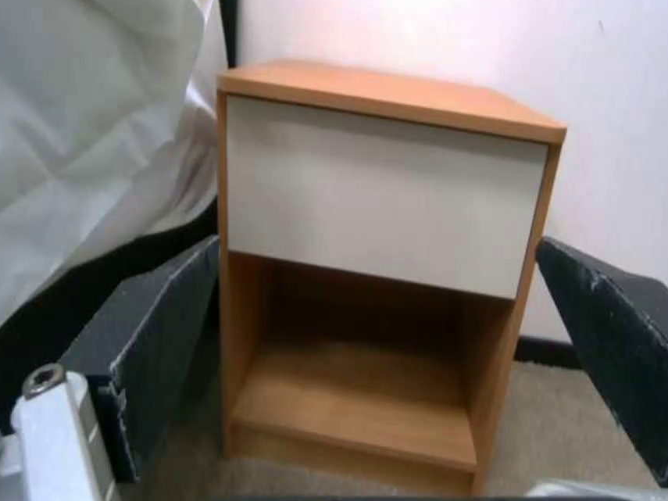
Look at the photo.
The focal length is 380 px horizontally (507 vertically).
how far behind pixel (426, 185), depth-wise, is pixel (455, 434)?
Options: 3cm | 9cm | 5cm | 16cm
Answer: 16cm
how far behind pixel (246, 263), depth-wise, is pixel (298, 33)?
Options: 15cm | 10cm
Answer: 15cm
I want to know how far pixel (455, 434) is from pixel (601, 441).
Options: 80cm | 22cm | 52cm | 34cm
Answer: 34cm
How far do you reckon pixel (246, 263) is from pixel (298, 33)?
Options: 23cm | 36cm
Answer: 36cm
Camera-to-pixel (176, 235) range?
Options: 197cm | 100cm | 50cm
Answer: 50cm
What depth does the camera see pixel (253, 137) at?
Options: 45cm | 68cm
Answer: 45cm
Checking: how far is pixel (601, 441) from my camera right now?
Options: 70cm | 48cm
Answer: 70cm
